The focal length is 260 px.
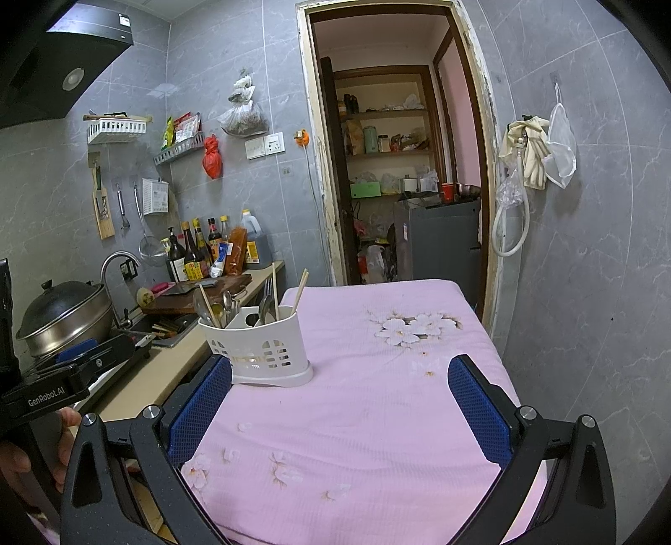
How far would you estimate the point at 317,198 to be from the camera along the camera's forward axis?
0.999m

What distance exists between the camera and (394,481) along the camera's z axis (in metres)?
0.220

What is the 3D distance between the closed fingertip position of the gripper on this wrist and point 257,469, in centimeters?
24.1

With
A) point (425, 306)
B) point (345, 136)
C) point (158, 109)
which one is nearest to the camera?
point (425, 306)

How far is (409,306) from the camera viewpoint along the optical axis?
619 mm

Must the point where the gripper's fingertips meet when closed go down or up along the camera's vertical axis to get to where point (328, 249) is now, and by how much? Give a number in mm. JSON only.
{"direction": "up", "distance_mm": 178}

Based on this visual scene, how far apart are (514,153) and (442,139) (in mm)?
1350

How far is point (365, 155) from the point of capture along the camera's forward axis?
6.745 ft

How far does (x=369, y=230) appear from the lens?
218.0 cm

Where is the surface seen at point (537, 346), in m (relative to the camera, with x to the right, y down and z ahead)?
(0.813, 0.257, 0.792)

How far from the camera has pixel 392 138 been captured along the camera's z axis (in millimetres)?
1984

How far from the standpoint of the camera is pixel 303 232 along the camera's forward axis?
1060 millimetres

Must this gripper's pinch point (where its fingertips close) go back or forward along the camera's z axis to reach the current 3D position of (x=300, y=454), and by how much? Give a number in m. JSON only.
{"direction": "forward", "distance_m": 0.144}

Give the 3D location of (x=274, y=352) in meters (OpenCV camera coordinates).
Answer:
(-0.099, 0.110, 0.392)

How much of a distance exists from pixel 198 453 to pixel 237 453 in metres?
0.066

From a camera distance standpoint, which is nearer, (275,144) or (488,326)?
(275,144)

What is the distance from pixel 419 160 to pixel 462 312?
1976 millimetres

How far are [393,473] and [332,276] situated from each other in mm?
928

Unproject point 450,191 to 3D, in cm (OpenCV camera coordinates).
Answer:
(66.7, -54.1, 135.5)

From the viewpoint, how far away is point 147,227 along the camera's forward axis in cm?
89.1

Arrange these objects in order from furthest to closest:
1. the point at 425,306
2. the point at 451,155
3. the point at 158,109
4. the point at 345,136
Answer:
the point at 345,136
the point at 451,155
the point at 158,109
the point at 425,306

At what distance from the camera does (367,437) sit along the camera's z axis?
0.295 metres

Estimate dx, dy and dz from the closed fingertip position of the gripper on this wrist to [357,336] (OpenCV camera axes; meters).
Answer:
(0.041, 0.075, 0.405)

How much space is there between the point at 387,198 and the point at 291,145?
4.488 feet

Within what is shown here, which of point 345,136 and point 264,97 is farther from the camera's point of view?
point 345,136

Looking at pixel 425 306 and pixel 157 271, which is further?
pixel 157 271

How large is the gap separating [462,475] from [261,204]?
109.5cm
